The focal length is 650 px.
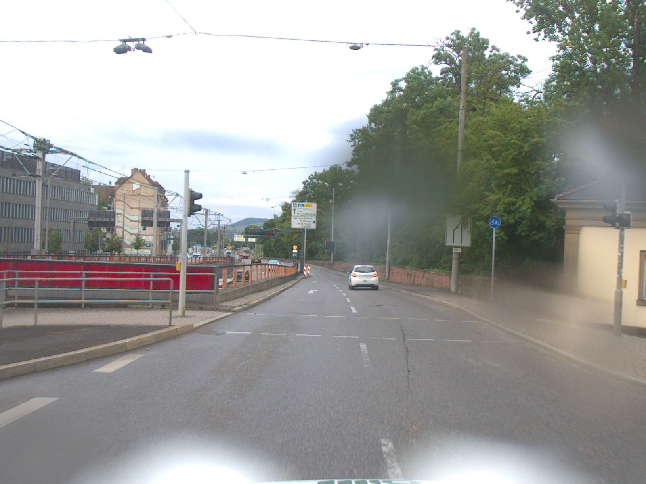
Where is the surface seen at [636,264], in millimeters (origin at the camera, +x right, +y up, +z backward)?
(10673, -736, -22042)

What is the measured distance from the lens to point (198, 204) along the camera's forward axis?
1521 centimetres

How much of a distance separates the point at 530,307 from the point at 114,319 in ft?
47.7

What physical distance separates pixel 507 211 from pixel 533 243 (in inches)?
77.7

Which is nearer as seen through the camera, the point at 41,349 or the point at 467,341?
the point at 41,349

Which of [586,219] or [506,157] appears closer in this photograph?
[586,219]

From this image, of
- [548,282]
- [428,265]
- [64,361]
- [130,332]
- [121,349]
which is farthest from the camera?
[428,265]

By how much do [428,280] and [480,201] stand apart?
17395 millimetres

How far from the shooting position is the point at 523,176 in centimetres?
2950

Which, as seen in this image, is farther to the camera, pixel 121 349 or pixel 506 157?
pixel 506 157

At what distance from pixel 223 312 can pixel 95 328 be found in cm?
485

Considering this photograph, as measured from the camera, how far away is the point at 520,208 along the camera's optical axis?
27.6m

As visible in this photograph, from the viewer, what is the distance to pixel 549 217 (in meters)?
31.0

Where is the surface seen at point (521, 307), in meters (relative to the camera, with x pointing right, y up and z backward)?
(7.14, -2.26, -23.40)

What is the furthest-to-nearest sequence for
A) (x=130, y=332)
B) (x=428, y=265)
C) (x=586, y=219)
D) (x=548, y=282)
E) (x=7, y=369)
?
(x=428, y=265), (x=548, y=282), (x=586, y=219), (x=130, y=332), (x=7, y=369)

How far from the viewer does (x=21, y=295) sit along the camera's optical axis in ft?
56.8

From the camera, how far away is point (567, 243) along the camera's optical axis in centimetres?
2282

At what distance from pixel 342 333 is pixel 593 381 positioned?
6.24 metres

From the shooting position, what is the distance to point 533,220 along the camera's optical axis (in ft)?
93.6

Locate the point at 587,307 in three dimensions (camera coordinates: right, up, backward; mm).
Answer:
(9231, -2169, -22621)

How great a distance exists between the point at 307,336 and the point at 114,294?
8.09 m

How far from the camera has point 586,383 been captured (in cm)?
779

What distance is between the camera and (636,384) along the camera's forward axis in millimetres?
7836
